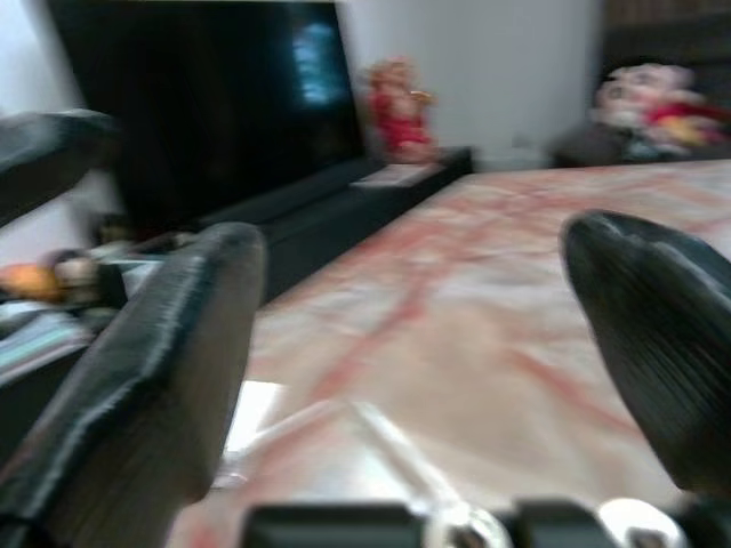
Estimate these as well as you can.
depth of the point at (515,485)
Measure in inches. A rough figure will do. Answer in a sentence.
Along the camera's viewing axis, the point at (515,485) is 9 inches out.
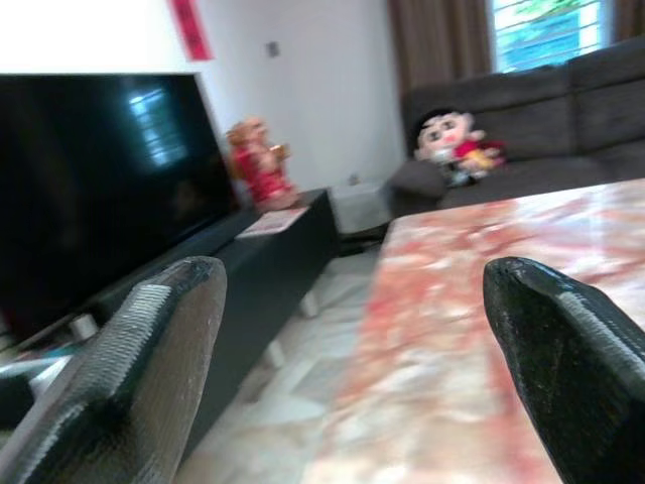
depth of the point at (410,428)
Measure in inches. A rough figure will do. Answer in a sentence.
Along the camera's viewing axis, the point at (410,428) is 13 inches out.
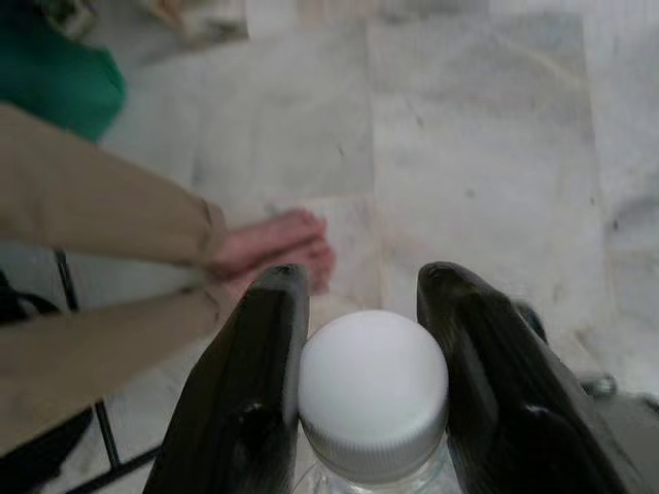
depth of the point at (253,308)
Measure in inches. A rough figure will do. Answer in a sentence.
Along the camera's viewing axis, the point at (253,308) is 3 inches out.
